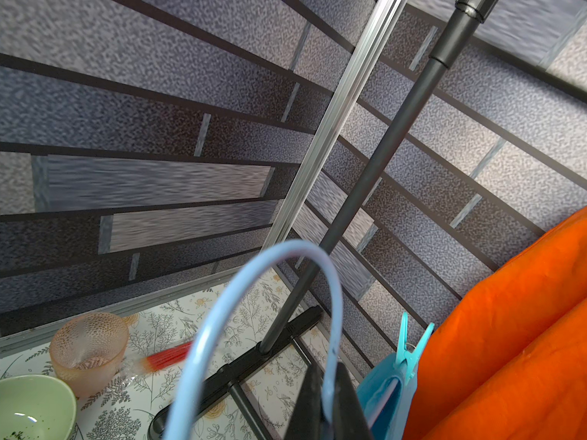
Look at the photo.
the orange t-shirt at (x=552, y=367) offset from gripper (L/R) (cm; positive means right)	24.0
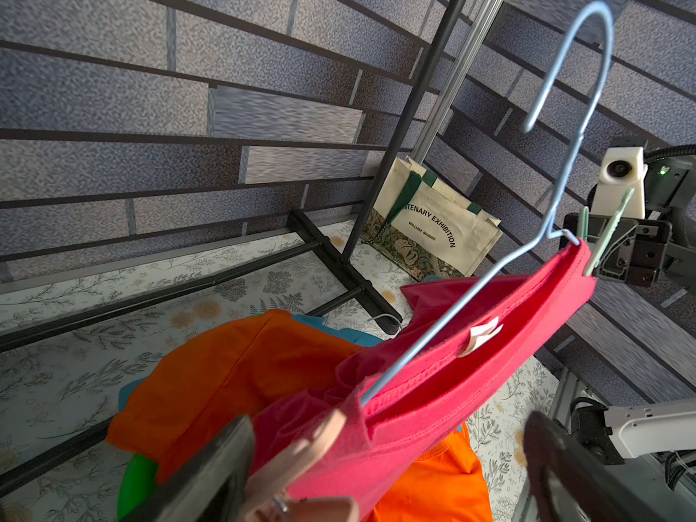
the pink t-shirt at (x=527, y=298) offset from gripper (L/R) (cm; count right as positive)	10.1
